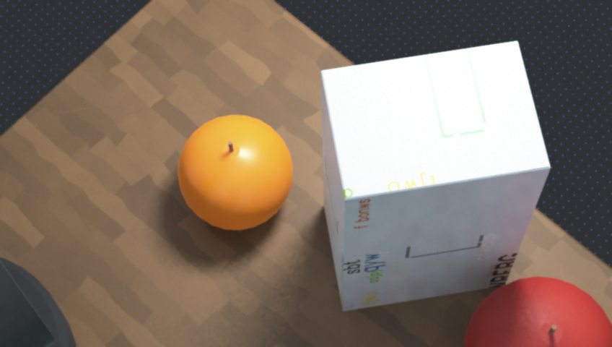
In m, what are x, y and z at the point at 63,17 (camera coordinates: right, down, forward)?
(-0.286, -0.184, 1.489)

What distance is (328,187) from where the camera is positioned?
0.672 meters

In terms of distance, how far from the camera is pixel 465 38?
146.7cm

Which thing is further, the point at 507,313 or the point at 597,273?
the point at 597,273

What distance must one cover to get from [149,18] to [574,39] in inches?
31.03

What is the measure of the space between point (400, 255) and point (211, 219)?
11.9 centimetres

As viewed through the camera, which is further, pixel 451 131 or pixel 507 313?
pixel 507 313

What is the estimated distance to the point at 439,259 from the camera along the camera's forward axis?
65.8 centimetres

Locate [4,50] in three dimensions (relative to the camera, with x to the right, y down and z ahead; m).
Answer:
(-0.353, -0.144, 1.473)

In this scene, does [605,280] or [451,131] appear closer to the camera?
[451,131]

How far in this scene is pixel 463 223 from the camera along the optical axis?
61.4cm

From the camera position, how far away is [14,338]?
0.583m

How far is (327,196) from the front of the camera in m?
0.692

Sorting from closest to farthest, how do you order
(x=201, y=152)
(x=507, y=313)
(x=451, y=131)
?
1. (x=451, y=131)
2. (x=507, y=313)
3. (x=201, y=152)

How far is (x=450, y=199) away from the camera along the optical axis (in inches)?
22.88

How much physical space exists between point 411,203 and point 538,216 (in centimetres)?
17.9

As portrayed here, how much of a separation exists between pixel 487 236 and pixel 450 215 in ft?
0.147

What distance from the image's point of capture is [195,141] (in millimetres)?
700

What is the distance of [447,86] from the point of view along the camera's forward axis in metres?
0.583

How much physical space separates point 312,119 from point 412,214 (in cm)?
18.5

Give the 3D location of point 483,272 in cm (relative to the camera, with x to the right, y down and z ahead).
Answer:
(9.7, 5.4, 68.9)

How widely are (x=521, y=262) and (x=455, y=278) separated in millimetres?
53

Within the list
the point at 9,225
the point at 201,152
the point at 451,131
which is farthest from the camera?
the point at 9,225
